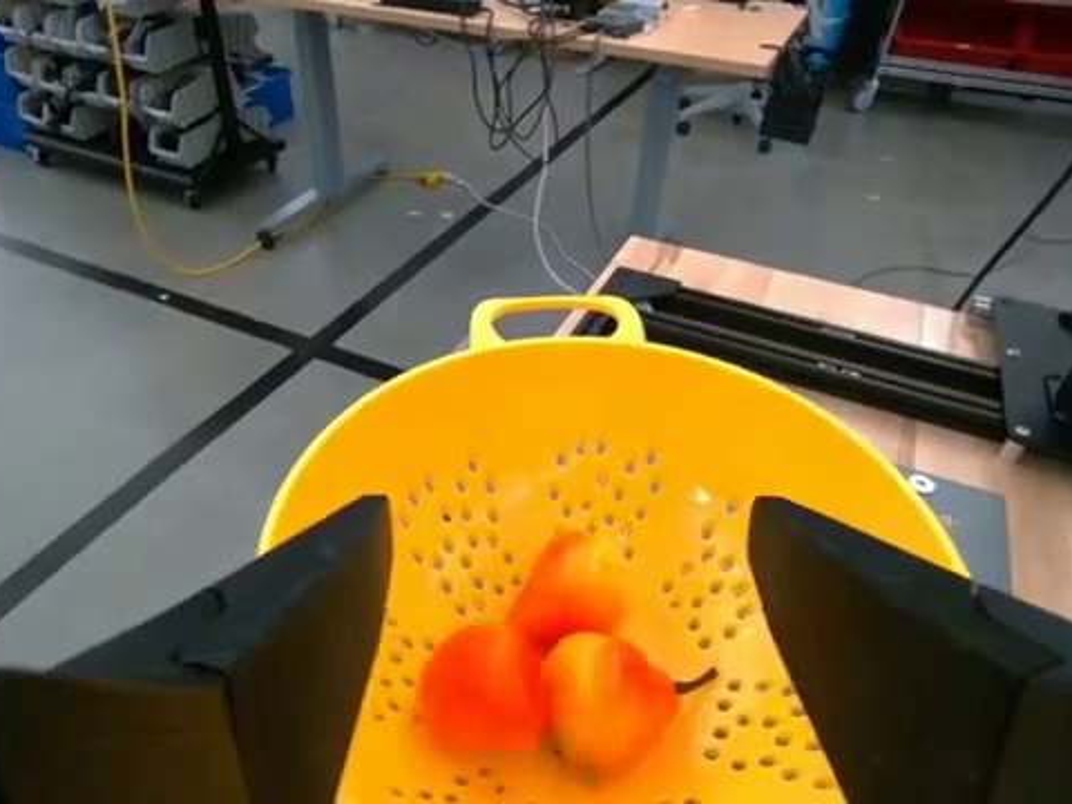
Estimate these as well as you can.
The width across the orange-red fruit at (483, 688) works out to 31 mm.
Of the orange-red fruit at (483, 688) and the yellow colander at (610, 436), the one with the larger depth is the yellow colander.
